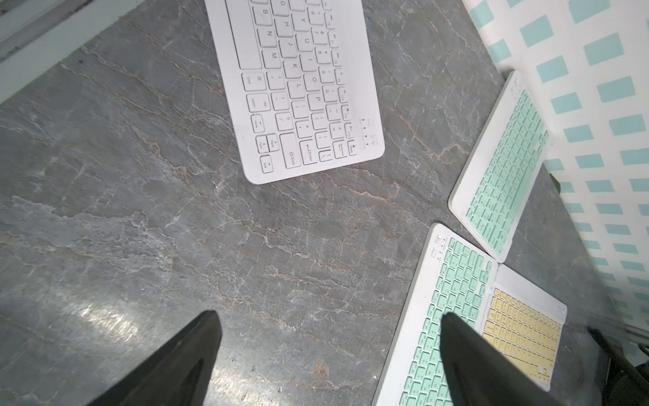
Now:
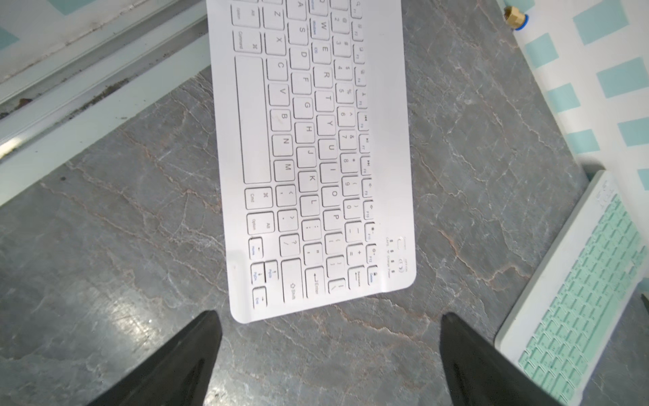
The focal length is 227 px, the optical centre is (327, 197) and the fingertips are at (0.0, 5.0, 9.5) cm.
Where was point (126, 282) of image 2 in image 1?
[153, 153]
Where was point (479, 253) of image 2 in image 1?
[430, 135]
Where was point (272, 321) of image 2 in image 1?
[279, 186]
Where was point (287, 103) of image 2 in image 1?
[265, 2]
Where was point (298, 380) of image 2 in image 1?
[305, 232]
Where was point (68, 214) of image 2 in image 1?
[91, 93]
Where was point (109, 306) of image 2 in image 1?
[142, 173]
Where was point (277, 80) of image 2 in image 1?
out of view
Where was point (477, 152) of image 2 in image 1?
[420, 53]
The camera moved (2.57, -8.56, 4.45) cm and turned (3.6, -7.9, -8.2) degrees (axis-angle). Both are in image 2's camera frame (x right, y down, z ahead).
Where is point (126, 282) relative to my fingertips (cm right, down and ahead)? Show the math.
Same point in image 1: (153, 153)
Lens distortion: small
Without the rotation = (153, 153) rotated by (-3.6, 7.9, 8.2) degrees = (206, 151)
Disparity in y = 151 - 282 = -131 px
Pixels from centre = 151 - 197 = -46 px
Depth = (focal length · move down - pixels from centre · move ahead) / disparity = (227 · (-8.56) - (-46) · 4.45) / (-131) = (-1943.12 - (-204.7)) / (-131) = -1738.42 / (-131) = 13.3 cm
Right of the camera ≈ -11.8 cm
Down from the camera ≈ 4.7 cm
Offset = (right, down, depth) - fingertips = (-11.8, 4.7, 13.3) - (0.0, 5.0, 9.5) = (-11.8, -0.3, 3.8) cm
Is that point where the fingertips would close? no
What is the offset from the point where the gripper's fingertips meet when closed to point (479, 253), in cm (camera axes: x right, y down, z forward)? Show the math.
Same point in image 1: (430, 135)
Lens distortion: small, but non-square pixels can throw off triangulation
Estimated depth ≈ 22.3 cm
Right of the camera ≈ 15.0 cm
Down from the camera ≈ 5.2 cm
Offset = (right, down, depth) - fingertips = (15.0, 5.2, 22.3) - (0.0, 5.0, 9.5) = (15.0, 0.2, 12.8) cm
Is that point where the fingertips would close? no
